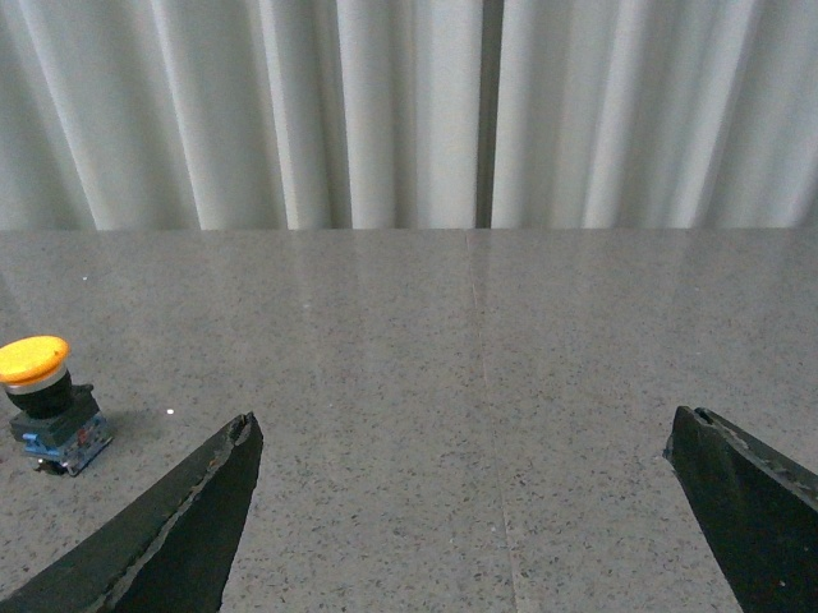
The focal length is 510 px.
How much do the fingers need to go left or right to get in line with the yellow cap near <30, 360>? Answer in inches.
left 8.0
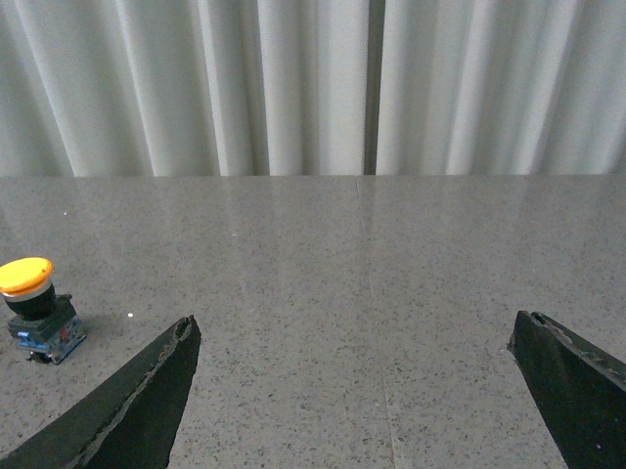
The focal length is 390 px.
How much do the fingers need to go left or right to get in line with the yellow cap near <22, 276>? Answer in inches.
left 8.0
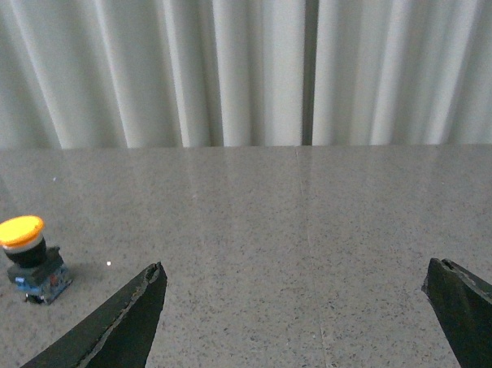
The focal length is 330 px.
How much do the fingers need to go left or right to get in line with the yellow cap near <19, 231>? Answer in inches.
left 8.1
